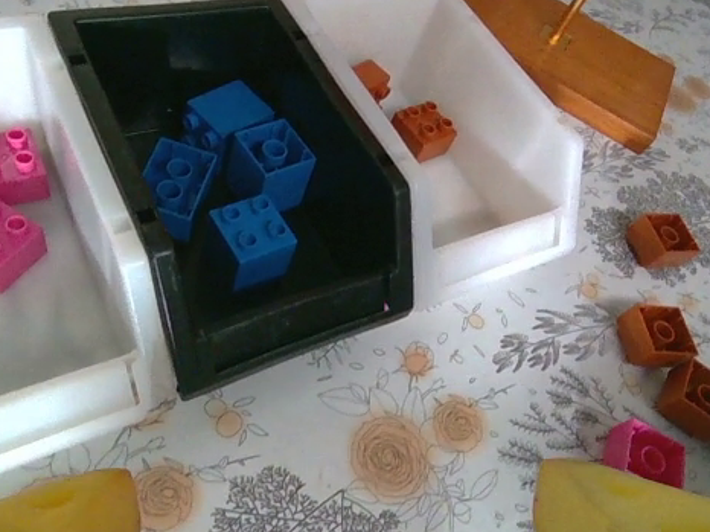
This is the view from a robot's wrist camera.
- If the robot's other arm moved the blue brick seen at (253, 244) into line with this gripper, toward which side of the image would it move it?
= right
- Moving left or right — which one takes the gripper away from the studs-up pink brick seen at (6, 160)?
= right
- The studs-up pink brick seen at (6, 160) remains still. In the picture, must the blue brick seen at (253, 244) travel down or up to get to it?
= up
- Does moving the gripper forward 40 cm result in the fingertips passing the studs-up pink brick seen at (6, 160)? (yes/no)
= yes
